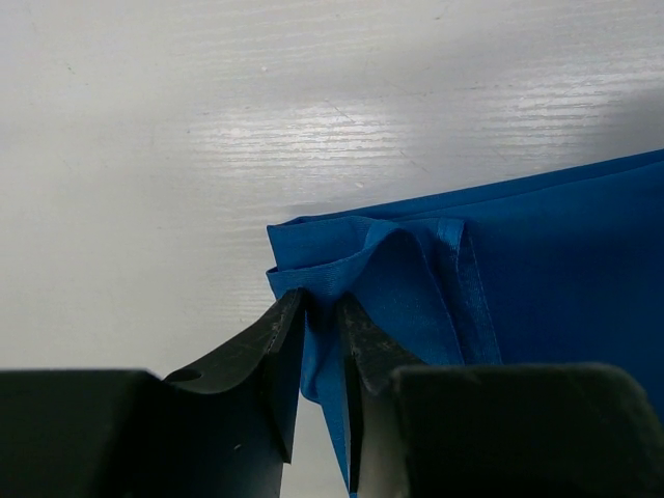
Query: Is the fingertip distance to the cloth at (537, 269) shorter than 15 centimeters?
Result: Yes
